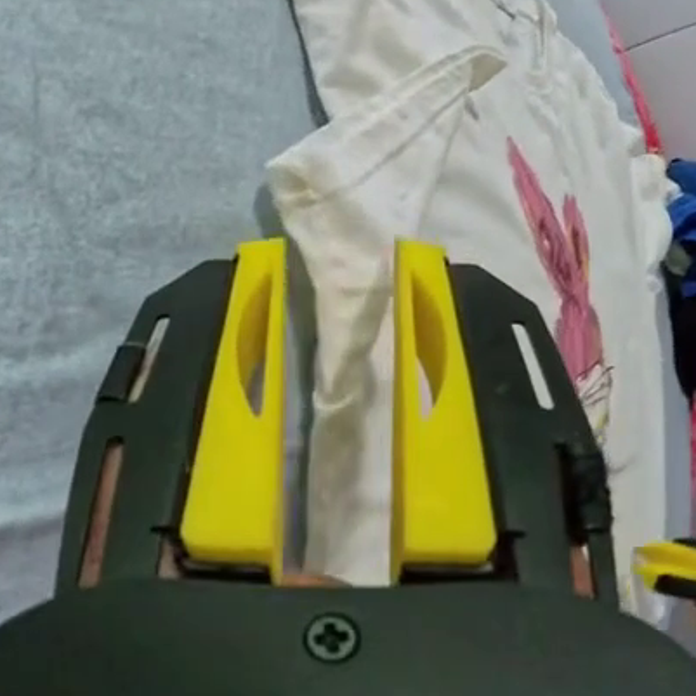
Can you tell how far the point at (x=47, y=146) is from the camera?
12.4 cm
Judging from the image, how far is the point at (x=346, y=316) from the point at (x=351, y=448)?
5.3 cm
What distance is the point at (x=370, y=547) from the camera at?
20.5 cm
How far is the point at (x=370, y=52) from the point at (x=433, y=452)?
21.5 cm
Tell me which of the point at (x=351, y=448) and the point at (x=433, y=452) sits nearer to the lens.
The point at (x=433, y=452)
